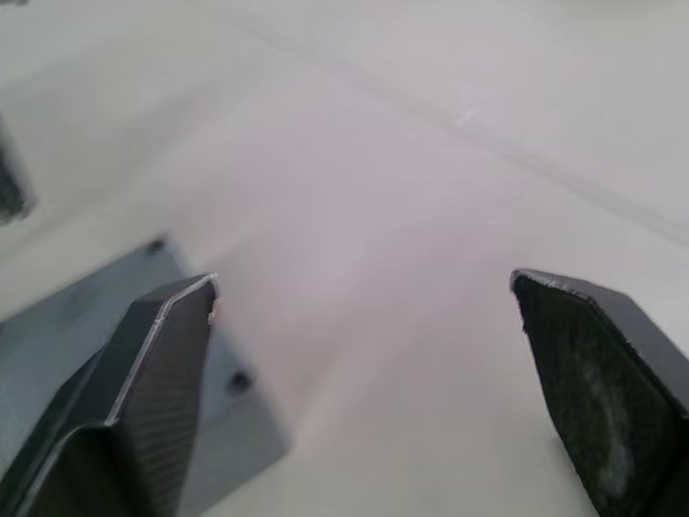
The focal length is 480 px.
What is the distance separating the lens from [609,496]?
0.070m

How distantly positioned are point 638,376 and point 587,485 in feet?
0.077

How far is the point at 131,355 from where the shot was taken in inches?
2.57

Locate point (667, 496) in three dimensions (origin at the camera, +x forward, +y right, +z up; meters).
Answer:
(0.062, 0.042, -0.031)

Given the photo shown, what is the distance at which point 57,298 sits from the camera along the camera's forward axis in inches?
6.34

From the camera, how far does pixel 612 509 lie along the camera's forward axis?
0.229 ft

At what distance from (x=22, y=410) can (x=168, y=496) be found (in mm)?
95

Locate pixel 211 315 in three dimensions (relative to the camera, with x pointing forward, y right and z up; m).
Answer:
(0.102, -0.029, -0.012)

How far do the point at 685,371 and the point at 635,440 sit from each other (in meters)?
0.011

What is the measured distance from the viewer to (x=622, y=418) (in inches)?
2.64

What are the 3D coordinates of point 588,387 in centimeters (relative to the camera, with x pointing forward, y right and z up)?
(7.5, 3.8, -2.0)

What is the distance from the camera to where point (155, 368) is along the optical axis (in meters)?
0.066

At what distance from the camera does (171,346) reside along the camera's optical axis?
0.073m

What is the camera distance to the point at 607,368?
7.0cm

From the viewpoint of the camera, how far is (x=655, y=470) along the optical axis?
0.205 ft
